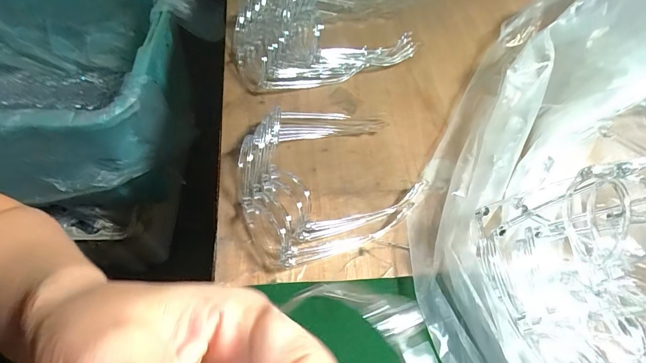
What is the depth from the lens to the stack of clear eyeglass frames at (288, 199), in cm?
35.8
